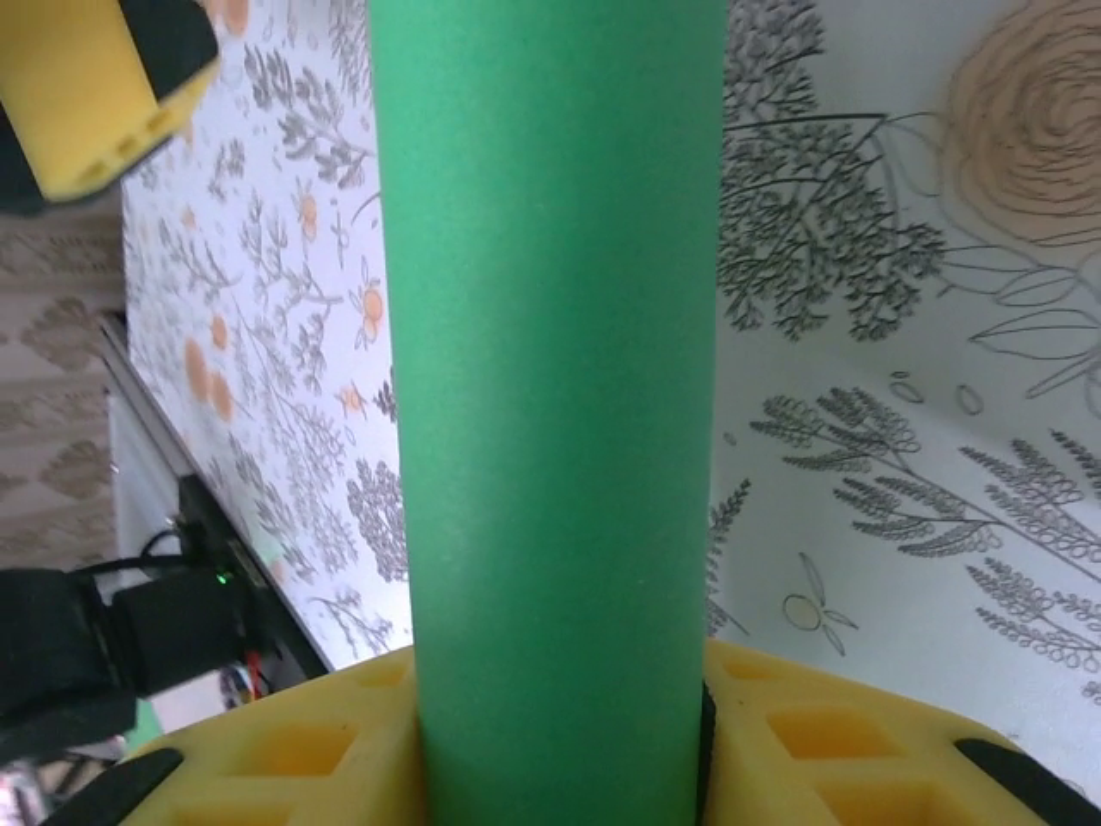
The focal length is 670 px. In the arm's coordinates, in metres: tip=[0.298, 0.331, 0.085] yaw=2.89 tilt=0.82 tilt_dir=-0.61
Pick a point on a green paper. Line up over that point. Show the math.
Green paper: at (553, 128)
Spot straight below the gripper: (799, 531)
Error right in the picture ≈ 0.019 m, ignoring height (the point only appears left of the landing spot because of the viewpoint)
Error up in the picture ≈ 0.065 m
Picture right, in the arm's axes = (cos(yaw), sin(yaw)) = (cos(2.89), sin(2.89)) = (-0.969, 0.249)
Picture up, in the arm's axes = (-sin(yaw), cos(yaw)) = (-0.249, -0.969)
Move = error right × picture right + error up × picture up = 0.019 × (-0.969, 0.249) + 0.065 × (-0.249, -0.969) = (-0.035, -0.058) m
Target = tip + move = (0.298, 0.331) + (-0.035, -0.058) = (0.263, 0.273) m
Distance to move = √((-0.035)² + (-0.058)²) = 0.068 m
Lined up before the move (within 0.02 m)? 0.068 ≥ 0.02, so no
